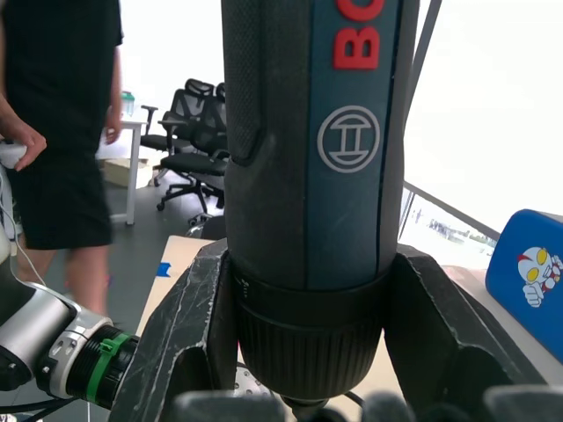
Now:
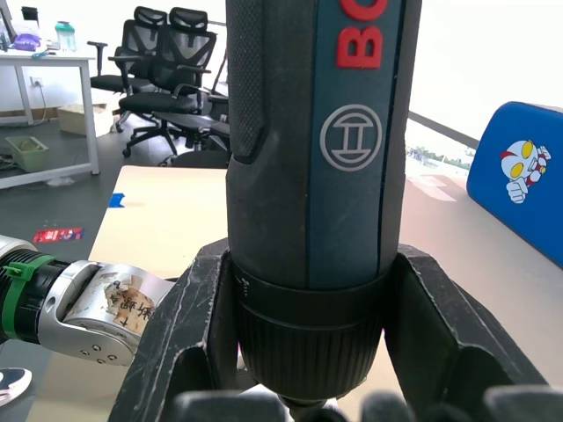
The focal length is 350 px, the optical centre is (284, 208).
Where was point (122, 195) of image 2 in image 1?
[169, 265]
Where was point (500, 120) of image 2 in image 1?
[516, 224]
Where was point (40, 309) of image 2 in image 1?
[119, 377]
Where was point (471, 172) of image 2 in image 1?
[489, 269]
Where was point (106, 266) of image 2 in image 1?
hidden
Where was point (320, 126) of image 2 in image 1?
moved
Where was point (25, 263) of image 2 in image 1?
[112, 340]
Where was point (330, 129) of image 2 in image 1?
moved
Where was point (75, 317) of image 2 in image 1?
hidden
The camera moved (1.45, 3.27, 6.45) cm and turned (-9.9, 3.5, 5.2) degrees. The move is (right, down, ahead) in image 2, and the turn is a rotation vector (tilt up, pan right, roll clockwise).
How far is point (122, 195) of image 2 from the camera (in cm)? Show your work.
Same point in image 1: (169, 265)
Lens distortion: small
Without the rotation = (169, 265) rotated by (9.9, -3.5, -5.2) degrees = (150, 216)
Shift in x = 150 - 122 = 28 px
Pixels from centre = 150 - 284 = -134 px
Depth = (focal length × move right - pixels from centre × move ahead) / shift = (350 × 1.45 - (-134) × 6.45) / 28 = (507.5 - (-864.3)) / 28 = 1371.8 / 28 = 49.0 cm
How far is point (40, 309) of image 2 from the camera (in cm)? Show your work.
Same point in image 1: (119, 377)
Lens distortion: small
Without the rotation = (119, 377) rotated by (9.9, -3.5, -5.2) degrees = (117, 325)
Shift in x = 117 - 40 = 77 px
Pixels from centre = 117 - 284 = -167 px
Depth = (focal length × move right - pixels from centre × move ahead) / shift = (350 × 1.45 - (-167) × 6.45) / 77 = (507.5 - (-1077.15)) / 77 = 1584.65 / 77 = 20.6 cm
